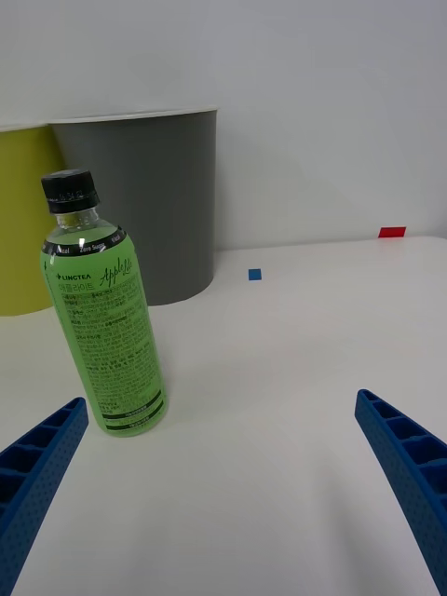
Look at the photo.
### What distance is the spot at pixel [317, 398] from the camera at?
32.2 cm from the camera.

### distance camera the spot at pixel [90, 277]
It's roughly 22.8 cm from the lens.

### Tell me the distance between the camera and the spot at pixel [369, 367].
Around 35.1 cm.

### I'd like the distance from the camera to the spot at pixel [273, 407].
I'd estimate 31.6 cm.

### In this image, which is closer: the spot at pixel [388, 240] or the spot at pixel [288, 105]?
It looks like the spot at pixel [288, 105] is nearer.

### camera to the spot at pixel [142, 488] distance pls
About 25.8 cm from the camera.

